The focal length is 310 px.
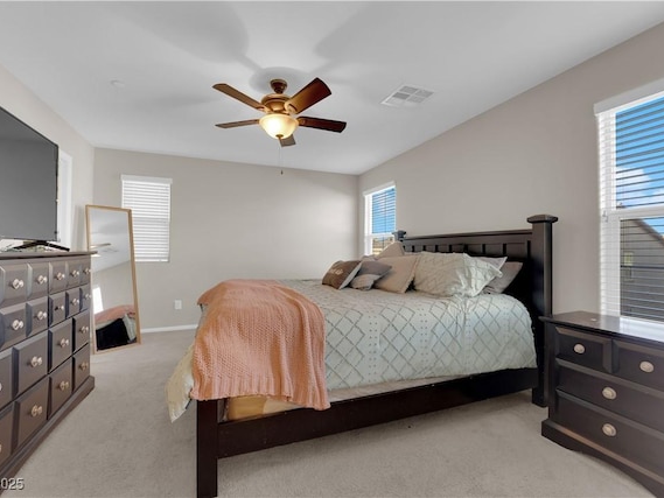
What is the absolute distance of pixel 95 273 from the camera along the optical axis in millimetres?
3868

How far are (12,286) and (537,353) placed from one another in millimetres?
3161

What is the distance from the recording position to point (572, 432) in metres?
1.76

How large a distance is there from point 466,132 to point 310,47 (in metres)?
1.95

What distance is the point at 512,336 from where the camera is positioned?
214cm

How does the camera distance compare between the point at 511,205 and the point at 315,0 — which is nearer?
the point at 315,0

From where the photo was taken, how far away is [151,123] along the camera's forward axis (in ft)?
10.9

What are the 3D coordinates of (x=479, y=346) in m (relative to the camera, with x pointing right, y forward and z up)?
(0.93, 2.00, -0.62)

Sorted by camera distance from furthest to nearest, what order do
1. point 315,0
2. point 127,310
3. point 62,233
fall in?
1. point 127,310
2. point 62,233
3. point 315,0

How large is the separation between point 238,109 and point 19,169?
1734 mm

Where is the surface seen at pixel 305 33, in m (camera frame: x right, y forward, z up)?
(-0.17, 1.94, 1.33)

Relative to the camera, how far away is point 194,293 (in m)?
4.57

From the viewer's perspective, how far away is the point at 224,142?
392 centimetres

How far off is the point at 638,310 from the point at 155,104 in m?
4.08

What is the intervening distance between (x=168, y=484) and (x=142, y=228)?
12.2 ft

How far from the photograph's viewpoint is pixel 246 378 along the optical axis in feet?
4.67

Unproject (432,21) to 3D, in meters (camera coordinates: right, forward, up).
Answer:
(0.59, 1.85, 1.34)

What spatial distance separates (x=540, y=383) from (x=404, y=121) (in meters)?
2.61

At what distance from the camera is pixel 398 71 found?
2365 mm

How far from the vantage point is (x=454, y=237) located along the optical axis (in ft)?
10.7

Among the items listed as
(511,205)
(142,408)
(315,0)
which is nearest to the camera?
(315,0)

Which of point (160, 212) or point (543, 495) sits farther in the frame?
point (160, 212)

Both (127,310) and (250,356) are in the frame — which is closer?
(250,356)
